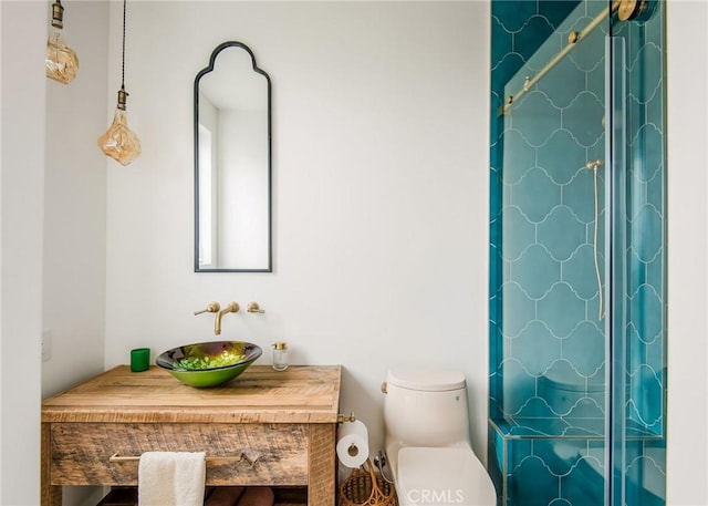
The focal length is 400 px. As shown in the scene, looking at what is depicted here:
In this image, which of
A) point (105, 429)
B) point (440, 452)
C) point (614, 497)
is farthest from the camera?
point (440, 452)

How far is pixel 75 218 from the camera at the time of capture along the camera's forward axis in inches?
60.1

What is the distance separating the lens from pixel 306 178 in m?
1.70

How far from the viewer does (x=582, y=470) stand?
1.23 meters

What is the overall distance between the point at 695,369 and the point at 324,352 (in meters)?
1.25

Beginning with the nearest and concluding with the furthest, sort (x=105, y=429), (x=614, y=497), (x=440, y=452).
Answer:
(x=614, y=497) < (x=105, y=429) < (x=440, y=452)

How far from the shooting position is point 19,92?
524 mm

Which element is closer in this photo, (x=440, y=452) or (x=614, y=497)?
(x=614, y=497)

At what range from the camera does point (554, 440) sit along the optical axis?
1.42 metres

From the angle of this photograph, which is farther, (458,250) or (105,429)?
(458,250)

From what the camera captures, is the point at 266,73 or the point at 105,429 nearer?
the point at 105,429

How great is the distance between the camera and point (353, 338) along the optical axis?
1.70 meters

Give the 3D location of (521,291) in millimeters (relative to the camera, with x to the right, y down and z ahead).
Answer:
(659, 152, 1568)

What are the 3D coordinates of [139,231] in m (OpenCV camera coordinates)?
(-0.91, -0.09, 1.70)

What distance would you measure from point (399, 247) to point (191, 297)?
914 mm

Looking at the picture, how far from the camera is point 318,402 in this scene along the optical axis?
49.9 inches

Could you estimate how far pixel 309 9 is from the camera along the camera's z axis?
1696 mm

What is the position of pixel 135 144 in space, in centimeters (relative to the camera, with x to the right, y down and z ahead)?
(-84, -41, 153)

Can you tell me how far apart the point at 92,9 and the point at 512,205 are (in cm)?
185

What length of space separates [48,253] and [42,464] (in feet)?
2.23

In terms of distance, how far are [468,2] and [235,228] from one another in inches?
54.4

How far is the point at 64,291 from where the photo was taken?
1478mm

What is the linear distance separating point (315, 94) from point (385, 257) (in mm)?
752
